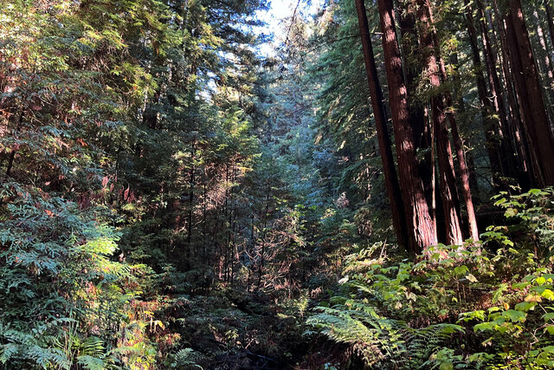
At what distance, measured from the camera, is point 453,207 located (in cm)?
539

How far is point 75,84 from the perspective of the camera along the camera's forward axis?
17.3 feet

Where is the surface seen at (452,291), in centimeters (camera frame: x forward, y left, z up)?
(378, -231, -140)

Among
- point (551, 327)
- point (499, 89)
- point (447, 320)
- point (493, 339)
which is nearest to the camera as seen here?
point (551, 327)

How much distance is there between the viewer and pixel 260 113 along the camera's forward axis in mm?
17516

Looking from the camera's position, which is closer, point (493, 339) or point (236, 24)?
point (493, 339)

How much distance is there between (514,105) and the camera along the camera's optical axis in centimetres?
764

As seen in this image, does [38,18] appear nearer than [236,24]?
Yes

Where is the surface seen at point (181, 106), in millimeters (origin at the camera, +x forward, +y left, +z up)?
(11602, 3869, 3186)

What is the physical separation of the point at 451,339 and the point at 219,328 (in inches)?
247

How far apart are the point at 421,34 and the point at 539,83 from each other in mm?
2666

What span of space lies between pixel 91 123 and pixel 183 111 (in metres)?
4.48

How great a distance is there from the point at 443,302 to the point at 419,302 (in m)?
0.30

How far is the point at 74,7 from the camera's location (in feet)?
21.8

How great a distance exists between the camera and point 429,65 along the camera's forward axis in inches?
225

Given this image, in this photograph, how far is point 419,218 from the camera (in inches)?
219

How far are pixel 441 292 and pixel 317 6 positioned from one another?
790 centimetres

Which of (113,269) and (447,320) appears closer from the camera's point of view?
(447,320)

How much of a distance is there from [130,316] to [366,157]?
1080 centimetres

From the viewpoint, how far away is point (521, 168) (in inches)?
301

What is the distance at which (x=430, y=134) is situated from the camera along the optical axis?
7152 millimetres

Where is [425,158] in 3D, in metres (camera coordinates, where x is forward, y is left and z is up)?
(6.86, -3.55, 0.64)

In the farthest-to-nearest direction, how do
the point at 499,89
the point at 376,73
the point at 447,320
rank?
the point at 499,89 > the point at 376,73 > the point at 447,320
